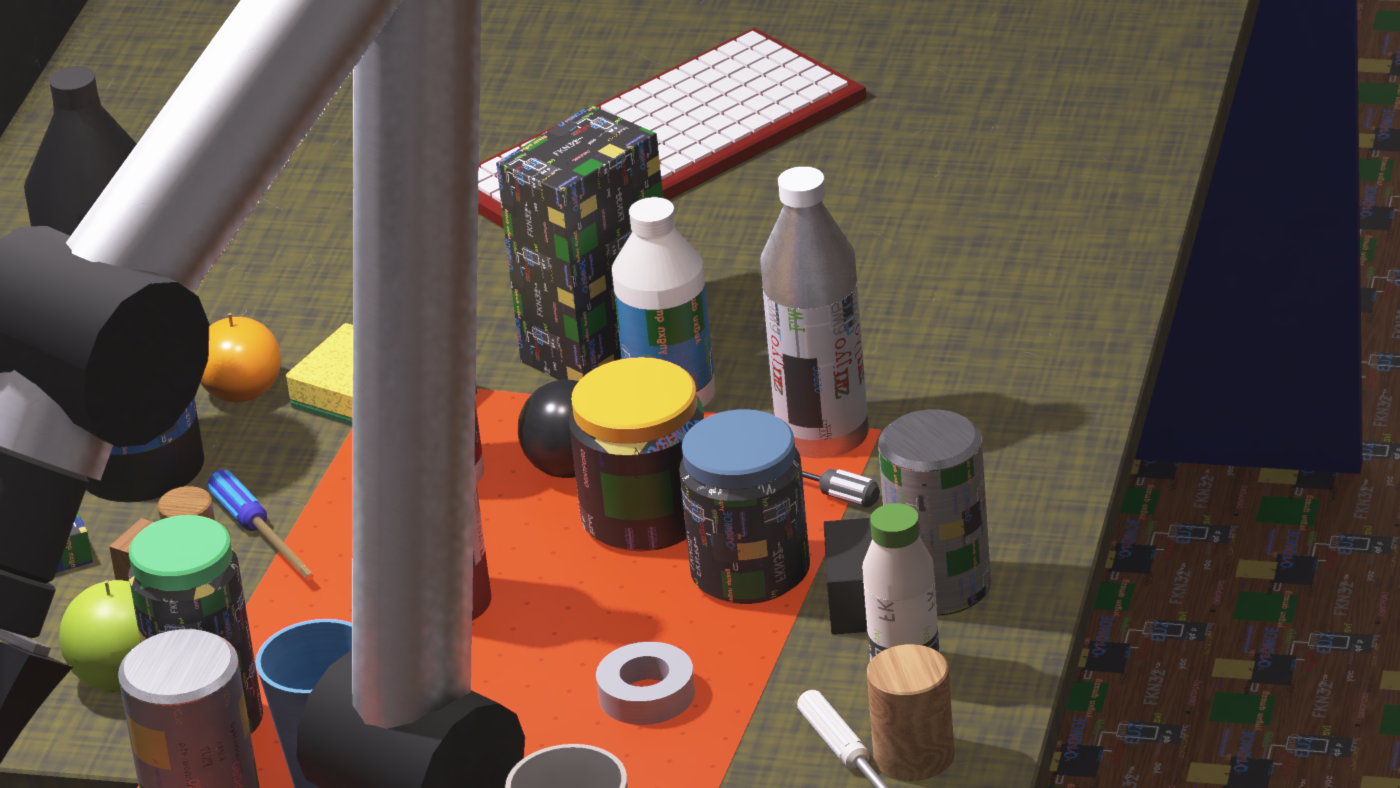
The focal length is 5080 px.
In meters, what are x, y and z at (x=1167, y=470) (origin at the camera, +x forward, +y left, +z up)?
(4.808, -0.443, -0.072)

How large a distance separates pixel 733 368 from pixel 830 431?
0.136m

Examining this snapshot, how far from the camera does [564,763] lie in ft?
9.932

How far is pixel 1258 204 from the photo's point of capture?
4.633 metres

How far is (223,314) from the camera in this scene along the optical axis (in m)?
3.648

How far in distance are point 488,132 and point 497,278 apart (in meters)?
0.204

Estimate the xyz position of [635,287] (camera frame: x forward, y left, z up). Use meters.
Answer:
(3.437, 0.044, 0.072)

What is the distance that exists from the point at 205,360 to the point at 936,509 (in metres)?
0.645

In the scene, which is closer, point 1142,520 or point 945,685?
point 945,685

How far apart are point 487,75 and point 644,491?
0.655m

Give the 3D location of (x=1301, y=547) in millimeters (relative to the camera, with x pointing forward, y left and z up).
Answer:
(4690, -555, -142)

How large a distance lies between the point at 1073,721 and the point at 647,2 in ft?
2.906

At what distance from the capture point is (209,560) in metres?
3.149

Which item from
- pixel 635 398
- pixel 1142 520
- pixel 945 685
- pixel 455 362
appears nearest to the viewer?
pixel 455 362

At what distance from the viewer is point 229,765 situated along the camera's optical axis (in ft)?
10.286

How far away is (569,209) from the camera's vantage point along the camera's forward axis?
344.5cm

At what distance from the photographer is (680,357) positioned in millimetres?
3466

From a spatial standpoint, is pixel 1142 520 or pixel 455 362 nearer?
pixel 455 362

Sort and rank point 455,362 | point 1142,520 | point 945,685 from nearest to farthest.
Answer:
point 455,362
point 945,685
point 1142,520

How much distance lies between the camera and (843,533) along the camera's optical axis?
10.795ft

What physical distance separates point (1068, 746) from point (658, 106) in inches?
36.48

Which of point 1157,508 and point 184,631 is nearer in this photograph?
point 184,631

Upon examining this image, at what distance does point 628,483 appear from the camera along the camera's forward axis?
332.7 centimetres
